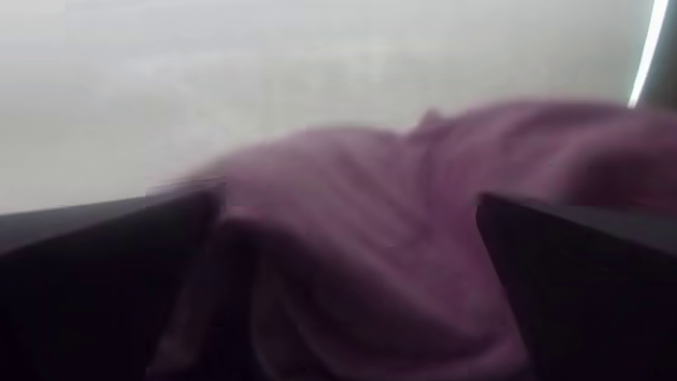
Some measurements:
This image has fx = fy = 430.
Input: If you measured from the camera, would the spot at x=170, y=206 or the spot at x=281, y=106 be closer? Reply in plain English.
Output: The spot at x=170, y=206 is closest.
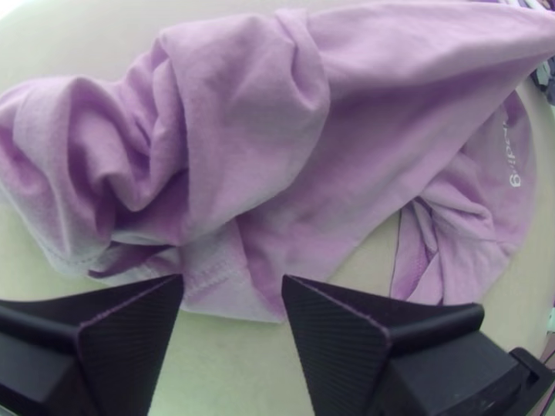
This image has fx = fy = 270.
Input: If you measured from the camera, would the spot at x=270, y=141 or the t-shirt at x=357, y=139 be closer? Reply in plain English.
Output: The spot at x=270, y=141 is closest.
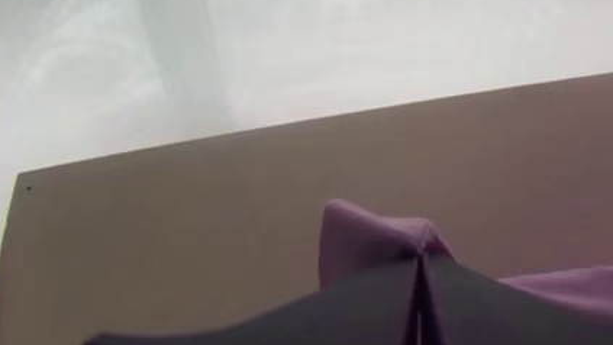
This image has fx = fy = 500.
Input: If you measured from the camera, would the spot at x=551, y=215 or the spot at x=445, y=106 be closer? Reply in plain English.
Output: The spot at x=551, y=215 is closest.
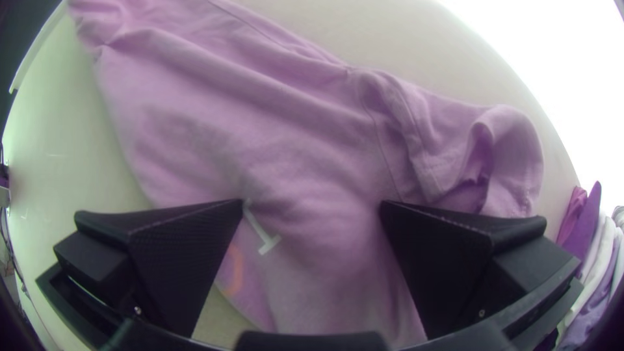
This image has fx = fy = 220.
Input: If you measured from the camera, would the t-shirt at x=292, y=149 or the spot at x=424, y=49 be closer? Reply in plain English.
Output: The t-shirt at x=292, y=149 is closest.
